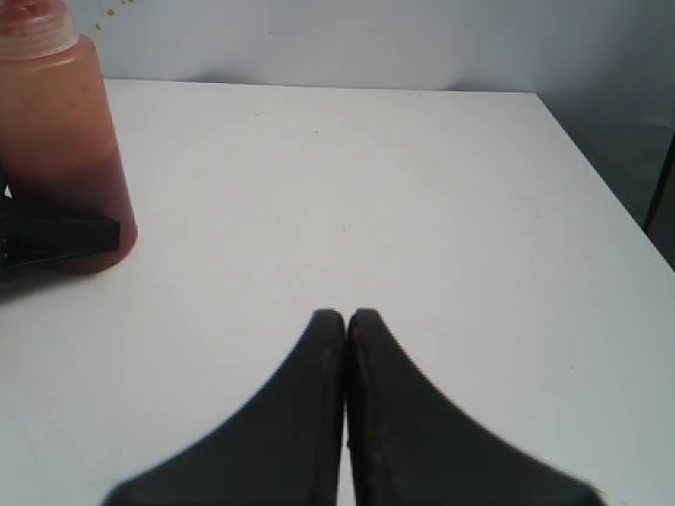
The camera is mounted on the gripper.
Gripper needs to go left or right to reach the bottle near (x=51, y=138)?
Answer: left
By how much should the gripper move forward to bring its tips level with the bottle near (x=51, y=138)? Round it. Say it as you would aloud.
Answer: twenty-six centimetres
